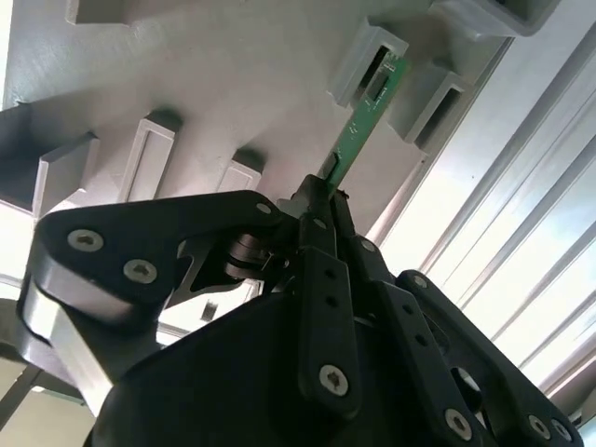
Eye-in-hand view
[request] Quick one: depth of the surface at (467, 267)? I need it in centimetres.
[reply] 24.0
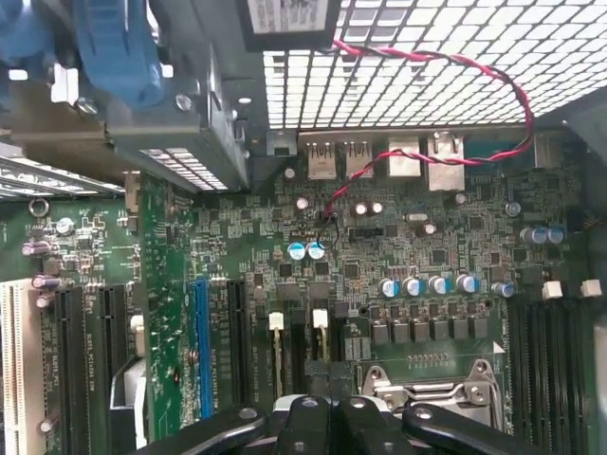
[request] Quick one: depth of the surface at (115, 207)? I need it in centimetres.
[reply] 18.7
